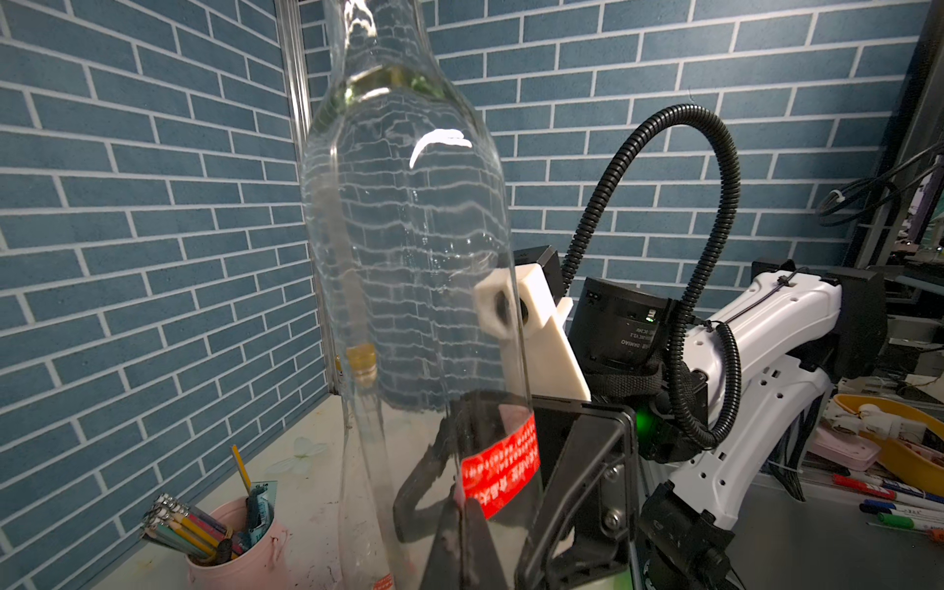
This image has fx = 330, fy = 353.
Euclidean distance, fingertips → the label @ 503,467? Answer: about 1.8cm
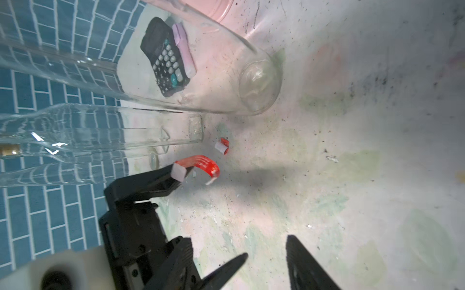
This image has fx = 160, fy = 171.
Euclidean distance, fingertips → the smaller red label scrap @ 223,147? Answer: about 18.8cm
